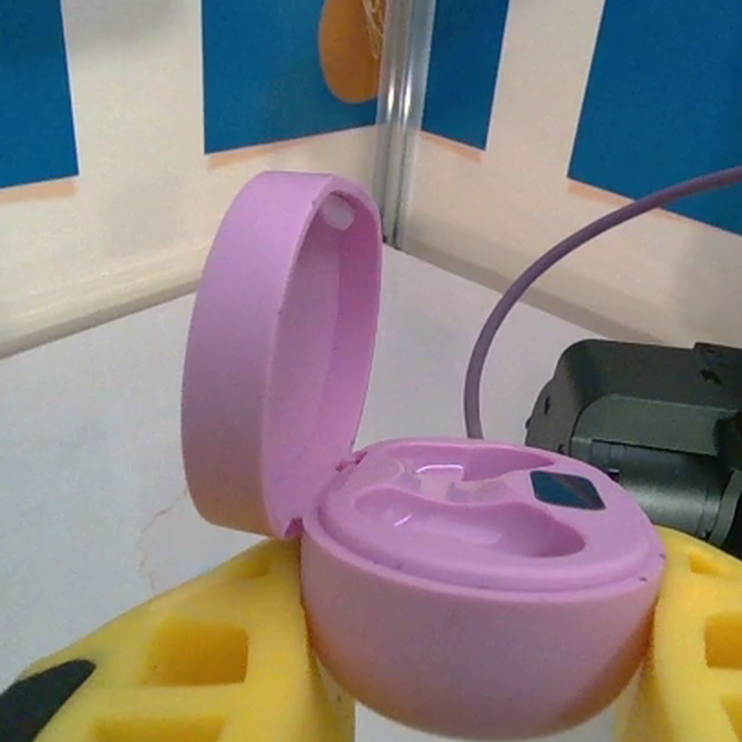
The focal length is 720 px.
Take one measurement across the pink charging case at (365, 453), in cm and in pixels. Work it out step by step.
True span ≈ 5.7 cm
Edge pixels: (206, 270), (594, 716)
Apparent span = √((594 - 206)² + (716 - 270)²) = 591 px
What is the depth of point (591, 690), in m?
0.065
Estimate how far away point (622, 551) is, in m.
0.068
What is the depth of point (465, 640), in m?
0.062
